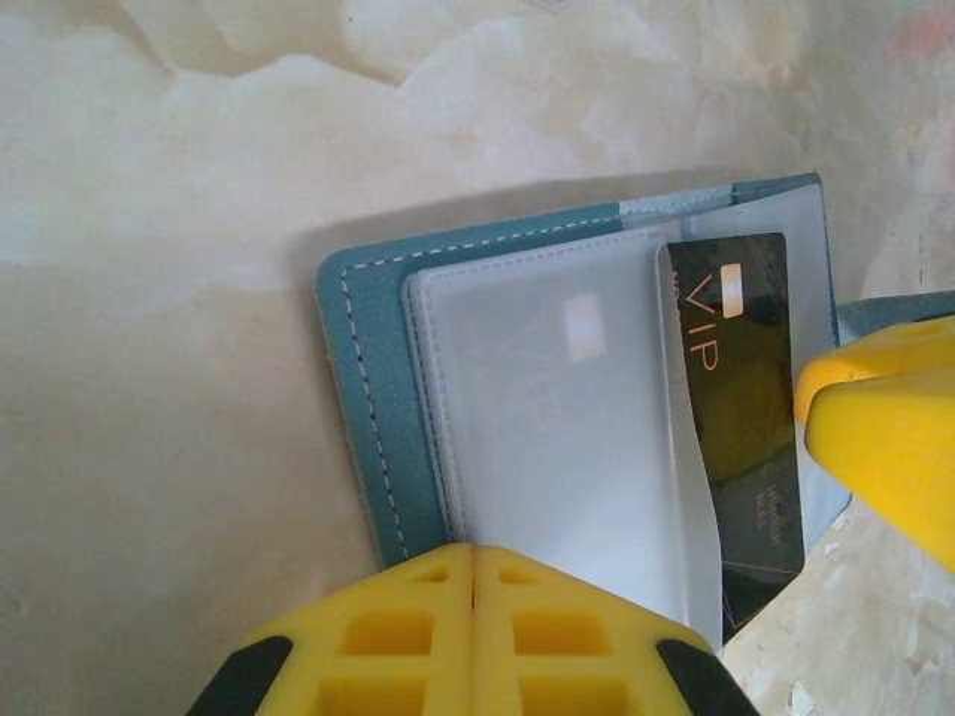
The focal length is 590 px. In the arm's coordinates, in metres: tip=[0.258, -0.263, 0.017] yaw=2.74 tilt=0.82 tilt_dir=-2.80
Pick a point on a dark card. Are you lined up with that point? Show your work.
Dark card: at (746, 388)
Where the gripper would land if it went straight down: (451, 569)
Error right in the image ≈ 0.067 m
Error up in the image ≈ 0.031 m
Image right, in the arm's axes = (cos(yaw), sin(yaw)) = (cos(2.74), sin(2.74)) = (-0.920, 0.391)
Image up, in the arm's axes = (-sin(yaw), cos(yaw)) = (-0.391, -0.920)
Move = error right × image right + error up × image up = 0.067 × (-0.920, 0.391) + 0.031 × (-0.391, -0.920) = (-0.074, -0.002) m
Goal = tip + move = (0.258, -0.263) + (-0.074, -0.002) = (0.184, -0.265) m
Length of the move = √((-0.074)² + (-0.002)²) = 0.074 m
Lined up (within 0.02 m)? 0.074 ≥ 0.02, so no
